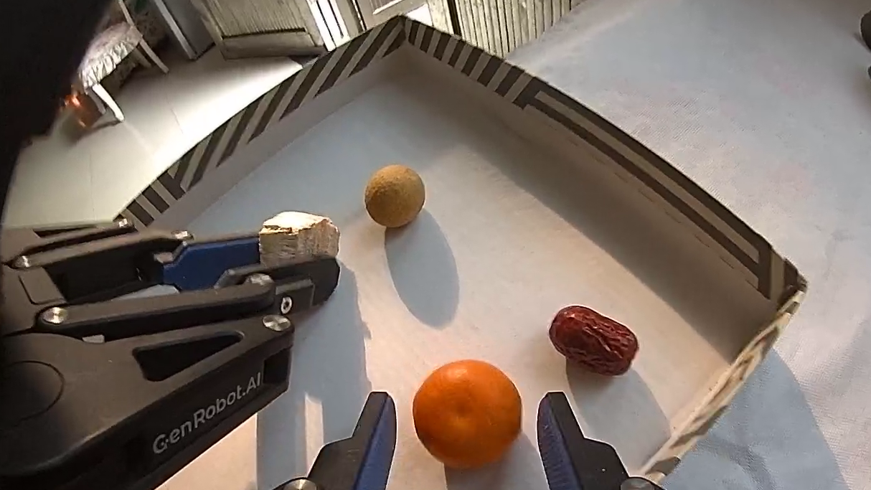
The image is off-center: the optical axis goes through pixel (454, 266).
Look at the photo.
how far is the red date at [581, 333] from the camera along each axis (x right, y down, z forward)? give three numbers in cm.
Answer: (3.7, 1.2, 12.9)
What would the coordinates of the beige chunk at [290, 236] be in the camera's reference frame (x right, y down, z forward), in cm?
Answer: (-6.1, -2.1, 15.2)
